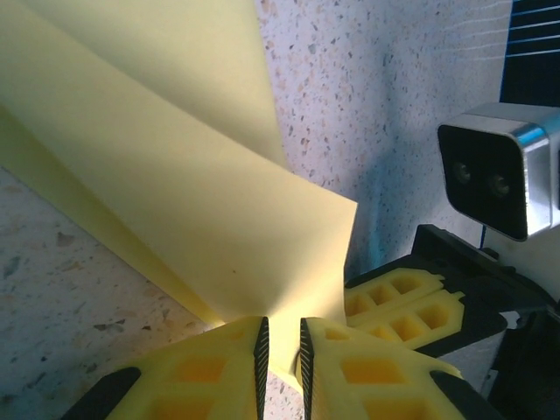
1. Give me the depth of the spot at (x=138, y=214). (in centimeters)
7.3
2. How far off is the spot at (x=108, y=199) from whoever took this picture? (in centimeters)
7.0
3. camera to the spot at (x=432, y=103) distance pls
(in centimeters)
23.2
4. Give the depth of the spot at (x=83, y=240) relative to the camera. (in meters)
0.068
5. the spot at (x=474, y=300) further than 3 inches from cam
Yes
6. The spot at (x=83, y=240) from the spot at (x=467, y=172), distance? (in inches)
5.2
